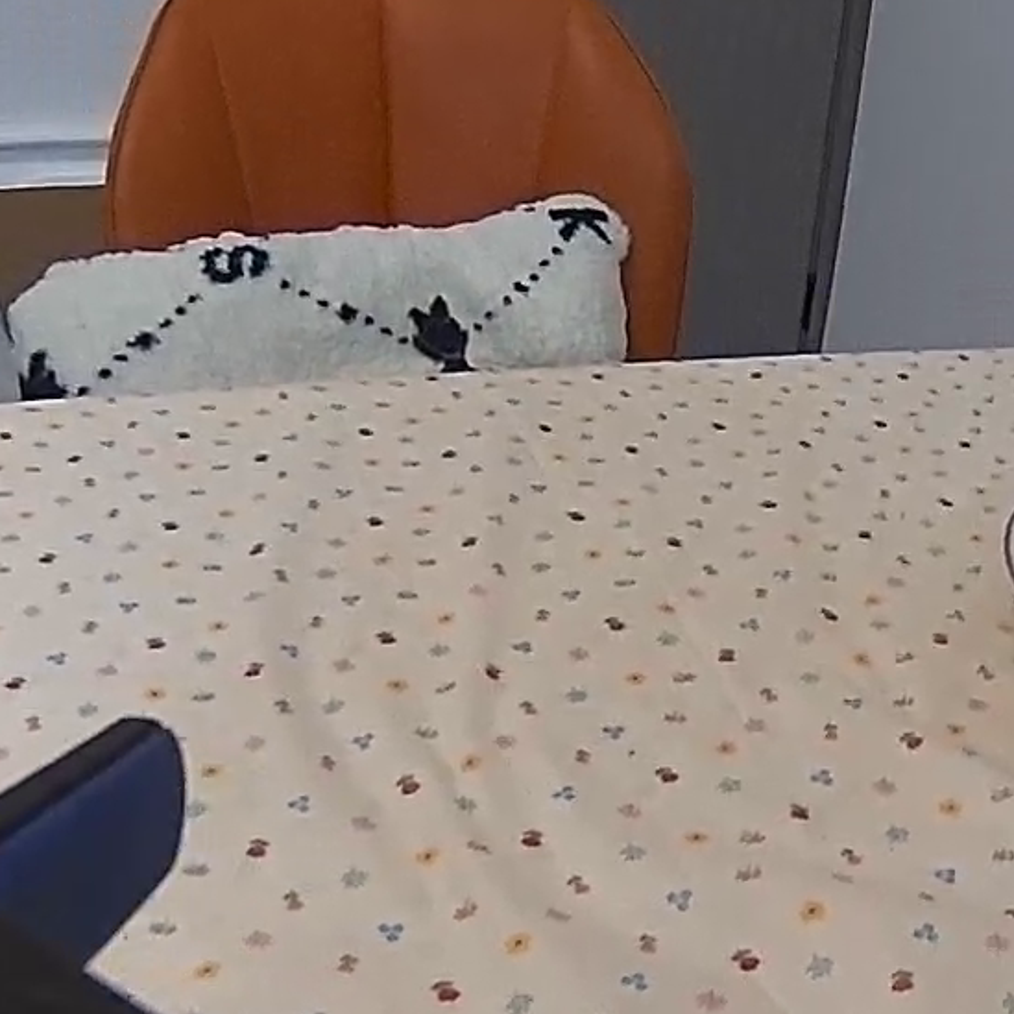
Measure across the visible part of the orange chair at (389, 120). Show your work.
Real size ≈ 45.3 cm
Opposite edges: (133, 69), (691, 182)
Apparent size = sqrt((691 - 133)^2 + (182 - 69)^2) = 569 px
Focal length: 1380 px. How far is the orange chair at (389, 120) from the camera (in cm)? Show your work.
Depth = focal length * real size / apparent size = 1380 * 45.3 / 569 = 109.9 cm
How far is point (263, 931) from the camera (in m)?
0.36
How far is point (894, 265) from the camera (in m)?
2.12
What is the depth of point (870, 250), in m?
2.19
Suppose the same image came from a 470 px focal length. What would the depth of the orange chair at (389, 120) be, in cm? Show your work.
Depth = focal length * real size / apparent size = 470 * 45.3 / 569 = 37.4 cm
